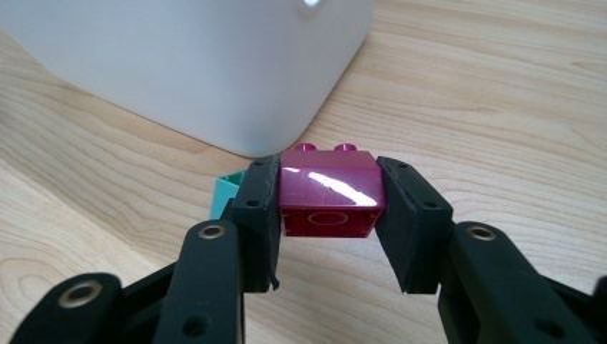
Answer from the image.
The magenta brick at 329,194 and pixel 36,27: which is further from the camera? pixel 36,27
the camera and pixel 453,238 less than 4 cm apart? nope
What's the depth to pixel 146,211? approximately 19.8 cm
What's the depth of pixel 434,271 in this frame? approximately 8.0 cm
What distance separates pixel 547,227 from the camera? approximately 16.3 cm
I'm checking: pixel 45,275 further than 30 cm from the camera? nope
